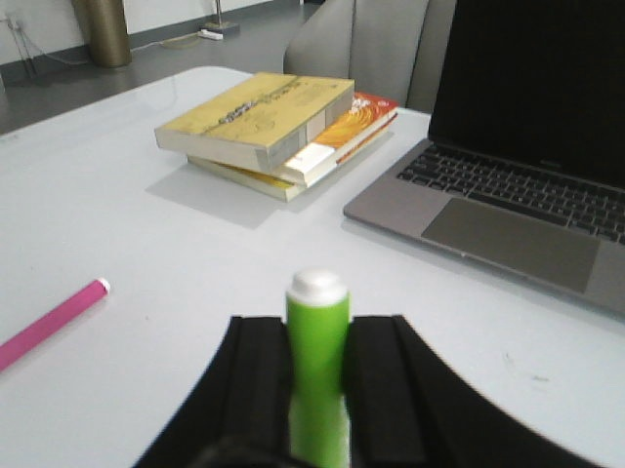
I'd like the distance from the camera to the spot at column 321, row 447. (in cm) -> 12 centimeters.
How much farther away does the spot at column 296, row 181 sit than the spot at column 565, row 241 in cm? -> 7 centimeters.
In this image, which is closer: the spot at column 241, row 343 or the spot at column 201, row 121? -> The spot at column 241, row 343.
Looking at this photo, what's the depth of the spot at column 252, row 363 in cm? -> 10 centimeters.
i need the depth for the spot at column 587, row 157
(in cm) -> 52 centimeters.
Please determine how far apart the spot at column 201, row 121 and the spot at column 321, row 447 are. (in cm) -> 46 centimeters.
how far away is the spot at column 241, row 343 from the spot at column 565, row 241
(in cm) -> 41 centimeters.
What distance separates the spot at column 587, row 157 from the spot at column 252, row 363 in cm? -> 53 centimeters.
